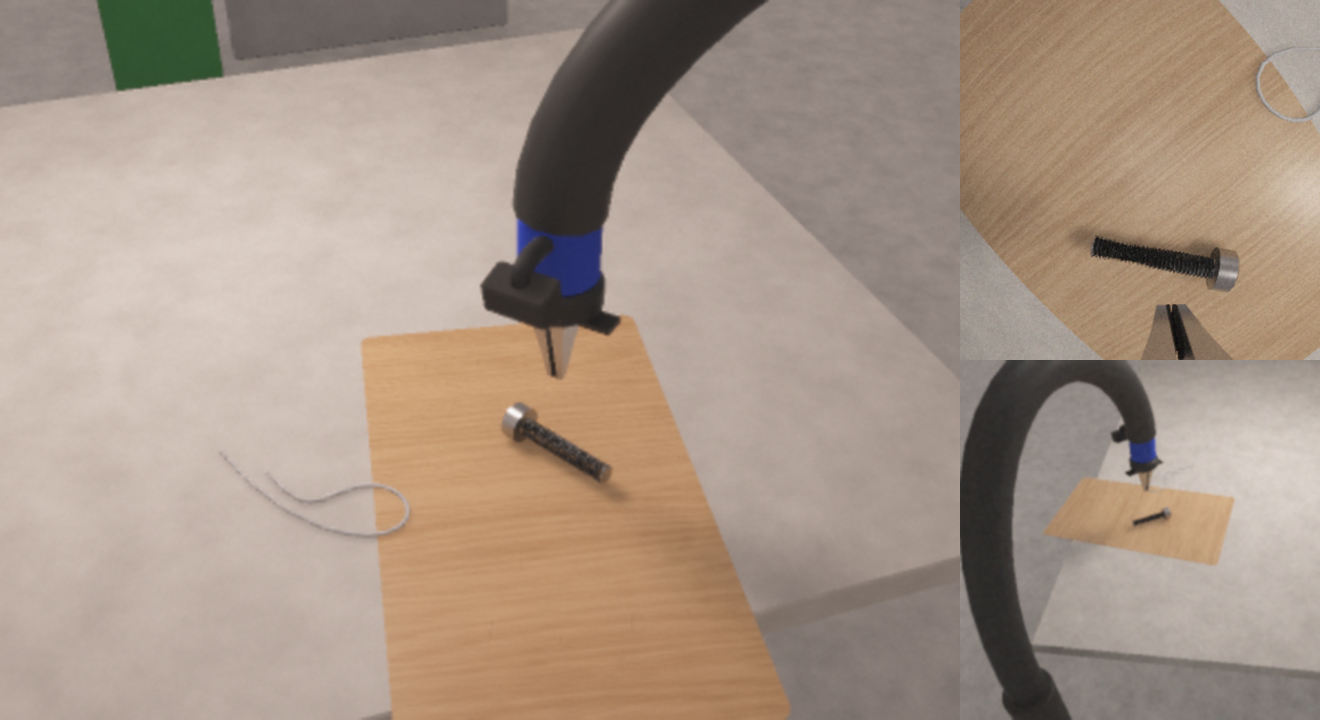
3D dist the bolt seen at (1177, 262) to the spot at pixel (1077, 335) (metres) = 0.11
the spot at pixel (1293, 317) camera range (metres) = 0.21
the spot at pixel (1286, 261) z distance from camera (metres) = 0.21
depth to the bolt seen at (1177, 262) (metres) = 0.19
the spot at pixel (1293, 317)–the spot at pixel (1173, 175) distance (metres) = 0.17
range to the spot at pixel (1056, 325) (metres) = 0.22
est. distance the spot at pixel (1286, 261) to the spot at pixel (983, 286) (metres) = 0.25
